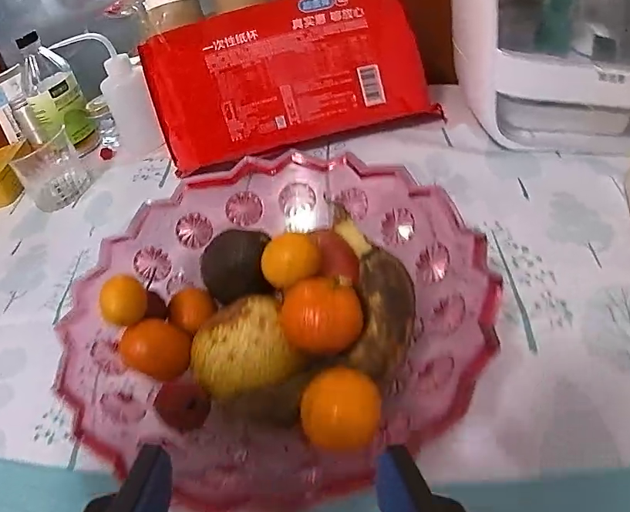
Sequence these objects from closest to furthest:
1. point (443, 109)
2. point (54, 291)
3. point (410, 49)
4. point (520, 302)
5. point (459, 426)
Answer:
point (459, 426) → point (520, 302) → point (54, 291) → point (410, 49) → point (443, 109)

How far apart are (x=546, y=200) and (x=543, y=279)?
0.341 ft

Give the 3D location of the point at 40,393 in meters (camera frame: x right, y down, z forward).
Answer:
(-0.221, 0.105, 0.322)

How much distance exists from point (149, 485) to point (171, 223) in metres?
0.29

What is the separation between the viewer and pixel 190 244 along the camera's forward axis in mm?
360

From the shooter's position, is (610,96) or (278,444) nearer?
(278,444)

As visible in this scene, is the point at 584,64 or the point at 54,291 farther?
the point at 54,291

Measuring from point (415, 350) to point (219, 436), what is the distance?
128mm

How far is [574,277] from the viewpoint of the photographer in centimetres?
33.4

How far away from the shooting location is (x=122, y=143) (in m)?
0.56

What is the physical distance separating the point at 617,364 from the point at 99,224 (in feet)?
1.63

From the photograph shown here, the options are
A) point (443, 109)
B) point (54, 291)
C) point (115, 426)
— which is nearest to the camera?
point (115, 426)

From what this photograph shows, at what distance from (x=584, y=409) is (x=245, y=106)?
393 millimetres

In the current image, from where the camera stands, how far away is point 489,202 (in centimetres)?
40.7

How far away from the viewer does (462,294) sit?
0.892ft

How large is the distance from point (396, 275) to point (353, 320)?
0.142 ft

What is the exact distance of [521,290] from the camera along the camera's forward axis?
0.33 meters

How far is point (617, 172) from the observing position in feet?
1.39

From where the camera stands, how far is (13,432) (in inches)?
11.67

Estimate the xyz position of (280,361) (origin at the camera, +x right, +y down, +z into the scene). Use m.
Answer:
(-0.019, 0.059, 0.259)

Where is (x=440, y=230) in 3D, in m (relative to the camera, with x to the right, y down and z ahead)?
(0.084, -0.019, 0.307)

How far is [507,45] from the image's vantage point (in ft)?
1.23

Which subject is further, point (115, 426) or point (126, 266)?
point (126, 266)
